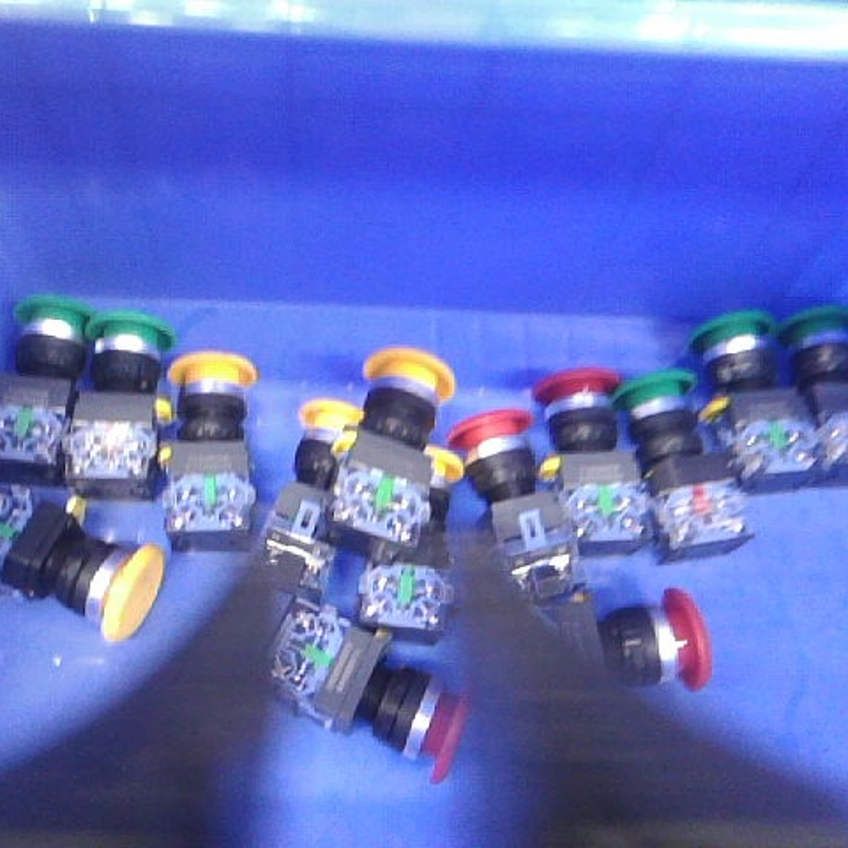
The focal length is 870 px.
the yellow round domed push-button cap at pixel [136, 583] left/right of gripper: left
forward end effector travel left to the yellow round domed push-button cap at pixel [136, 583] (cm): 18
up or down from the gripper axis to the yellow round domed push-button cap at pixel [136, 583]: down
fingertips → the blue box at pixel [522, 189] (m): 0.27
